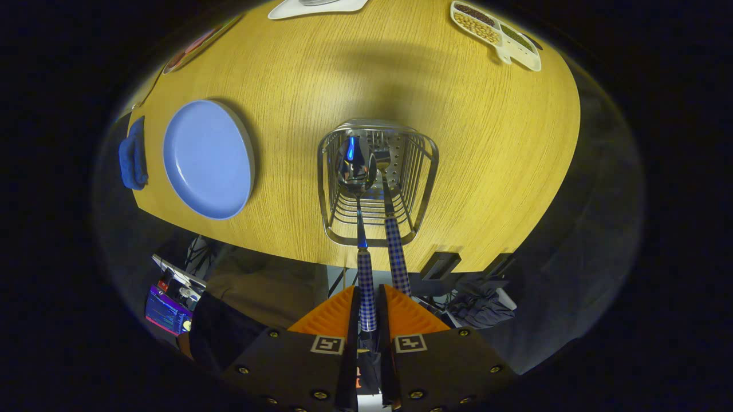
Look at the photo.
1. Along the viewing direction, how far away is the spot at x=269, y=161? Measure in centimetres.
20.5
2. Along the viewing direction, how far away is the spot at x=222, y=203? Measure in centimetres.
23.2
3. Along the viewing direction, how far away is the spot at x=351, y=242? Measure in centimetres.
15.9
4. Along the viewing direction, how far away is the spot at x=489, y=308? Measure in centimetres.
57.9
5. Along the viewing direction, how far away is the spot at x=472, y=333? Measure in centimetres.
5.8
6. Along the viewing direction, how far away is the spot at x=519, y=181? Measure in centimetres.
21.9
